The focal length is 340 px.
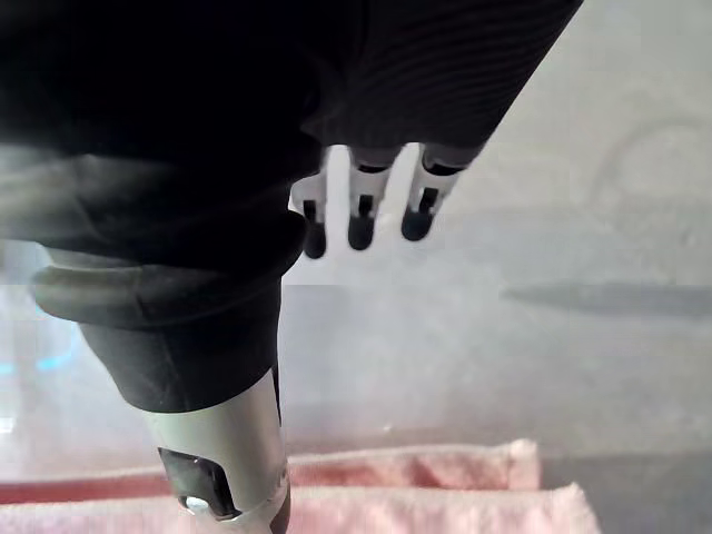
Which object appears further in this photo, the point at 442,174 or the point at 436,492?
the point at 436,492

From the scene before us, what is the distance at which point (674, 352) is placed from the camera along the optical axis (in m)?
0.238

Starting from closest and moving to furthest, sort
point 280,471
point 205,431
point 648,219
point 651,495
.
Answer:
1. point 205,431
2. point 280,471
3. point 648,219
4. point 651,495

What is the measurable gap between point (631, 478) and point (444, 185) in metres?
0.287

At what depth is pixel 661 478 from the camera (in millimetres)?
252

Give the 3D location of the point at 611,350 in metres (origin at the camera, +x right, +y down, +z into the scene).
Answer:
(0.184, 0.049, 0.231)

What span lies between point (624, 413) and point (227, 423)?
28.9 cm

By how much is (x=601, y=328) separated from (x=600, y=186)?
94 mm

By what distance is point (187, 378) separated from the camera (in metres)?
0.064

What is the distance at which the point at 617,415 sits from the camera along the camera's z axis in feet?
0.783

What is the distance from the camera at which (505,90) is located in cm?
6.7

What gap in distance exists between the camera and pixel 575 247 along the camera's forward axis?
217 millimetres

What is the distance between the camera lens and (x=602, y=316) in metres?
0.226

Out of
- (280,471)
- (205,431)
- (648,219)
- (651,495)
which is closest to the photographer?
(205,431)

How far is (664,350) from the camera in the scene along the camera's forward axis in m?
0.236

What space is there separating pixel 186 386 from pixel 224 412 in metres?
0.010

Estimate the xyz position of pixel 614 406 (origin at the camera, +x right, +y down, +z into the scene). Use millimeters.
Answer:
(192, 90, 237)

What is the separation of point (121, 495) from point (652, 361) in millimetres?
361

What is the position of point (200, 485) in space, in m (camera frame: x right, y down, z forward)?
(-0.033, 0.047, 0.078)

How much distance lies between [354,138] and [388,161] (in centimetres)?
2.6

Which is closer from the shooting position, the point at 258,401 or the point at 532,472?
the point at 258,401

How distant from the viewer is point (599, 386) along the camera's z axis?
23.3 centimetres

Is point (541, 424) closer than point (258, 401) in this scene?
No
